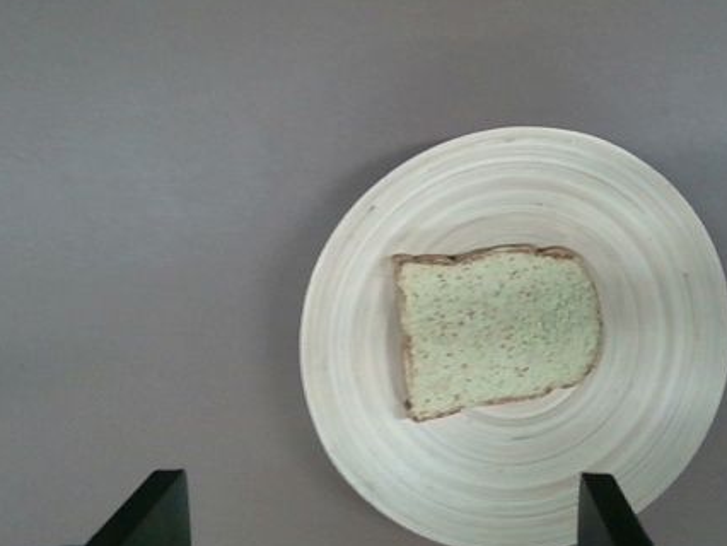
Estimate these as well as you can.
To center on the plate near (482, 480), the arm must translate right.
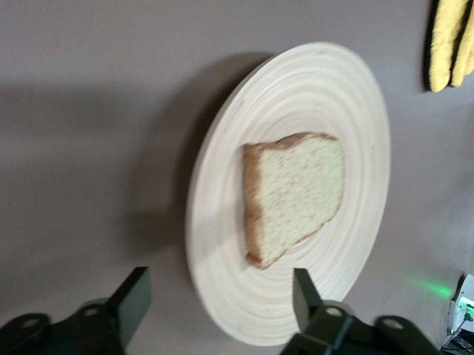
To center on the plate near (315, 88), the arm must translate right.
